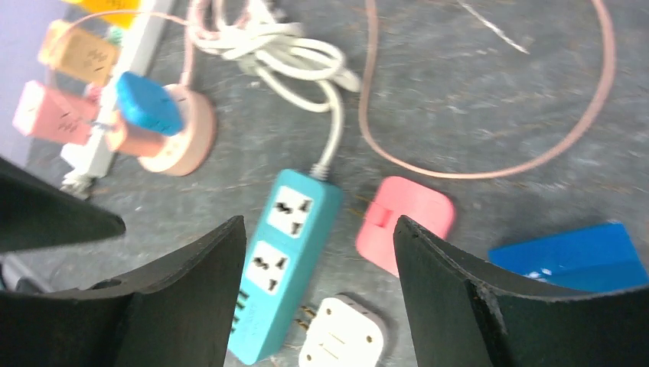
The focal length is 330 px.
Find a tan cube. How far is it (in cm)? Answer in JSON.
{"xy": [84, 55], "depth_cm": 40.1}
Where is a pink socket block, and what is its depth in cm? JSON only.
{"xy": [44, 121], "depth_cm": 39.5}
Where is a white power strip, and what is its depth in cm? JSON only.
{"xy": [89, 157], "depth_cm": 43.3}
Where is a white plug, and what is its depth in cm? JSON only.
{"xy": [345, 332], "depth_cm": 24.1}
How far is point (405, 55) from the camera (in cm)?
26.7
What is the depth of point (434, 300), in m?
0.095
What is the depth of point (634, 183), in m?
0.187
